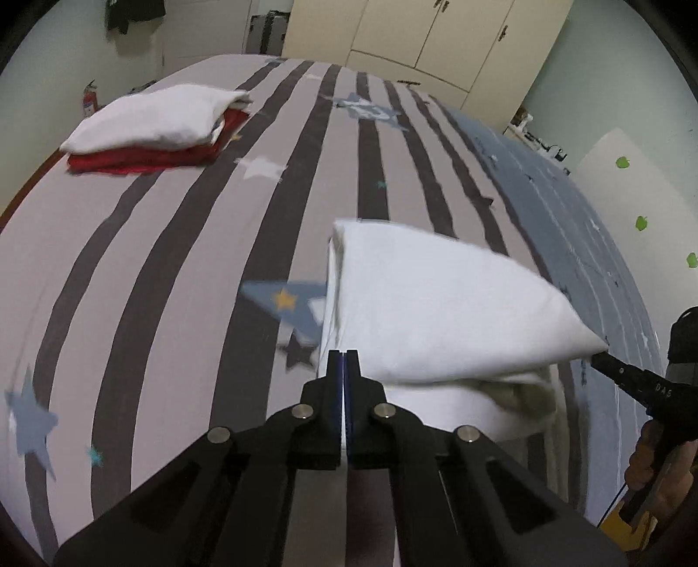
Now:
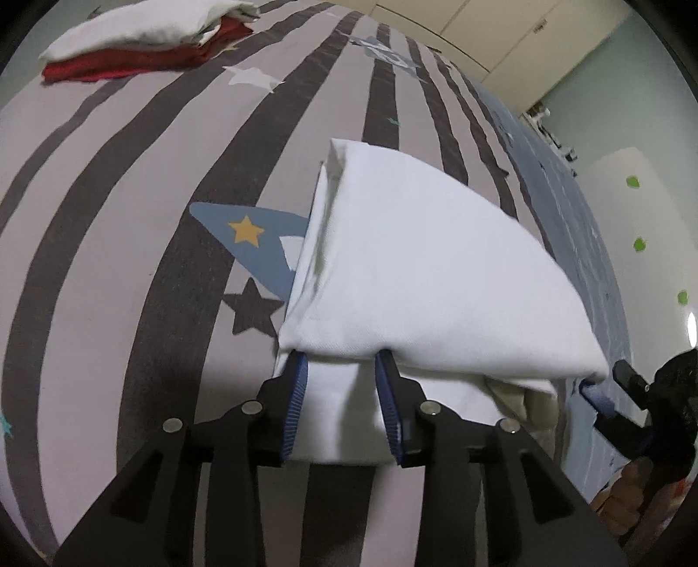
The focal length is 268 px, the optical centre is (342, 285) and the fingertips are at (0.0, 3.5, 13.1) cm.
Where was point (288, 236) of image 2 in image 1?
[314, 298]
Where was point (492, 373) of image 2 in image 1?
[478, 376]
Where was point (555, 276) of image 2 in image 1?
[527, 293]
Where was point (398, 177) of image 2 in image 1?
[387, 245]
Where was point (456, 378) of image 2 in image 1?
[450, 385]
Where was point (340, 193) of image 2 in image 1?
[344, 267]
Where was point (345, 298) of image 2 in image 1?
[357, 342]
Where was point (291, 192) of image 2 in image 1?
[311, 265]
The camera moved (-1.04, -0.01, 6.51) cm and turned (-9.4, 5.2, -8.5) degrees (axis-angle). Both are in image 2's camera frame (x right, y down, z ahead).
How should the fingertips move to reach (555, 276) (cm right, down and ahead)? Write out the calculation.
In image 1: (527, 293)
Lens distortion: too large to triangulate
Estimated depth ≈ 16.5 cm
Right of the camera ≈ 17.1 cm
Down from the camera ≈ -0.7 cm
Offset = (right, down, depth) − fingertips = (17.1, -0.7, 16.5) − (0.0, 3.5, 13.1) = (17.1, -4.2, 3.4) cm
Is that point where the fingertips would close? no
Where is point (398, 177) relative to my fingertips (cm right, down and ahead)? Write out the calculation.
In image 1: (387, 245)
Lens distortion: too large to triangulate
Estimated depth ≈ 15.1 cm
Right of the camera ≈ 3.4 cm
Down from the camera ≈ -6.5 cm
Offset = (right, down, depth) − fingertips = (3.4, -6.5, 15.1) − (0.0, 3.5, 13.1) = (3.4, -10.0, 2.0) cm
Is that point where the fingertips would close? no
